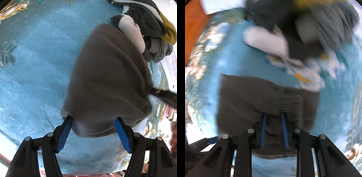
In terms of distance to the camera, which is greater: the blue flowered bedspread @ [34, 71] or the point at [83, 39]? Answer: The point at [83, 39]
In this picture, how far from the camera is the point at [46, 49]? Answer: Roughly 0.151 metres
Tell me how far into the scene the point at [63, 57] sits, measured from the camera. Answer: Roughly 0.170 metres
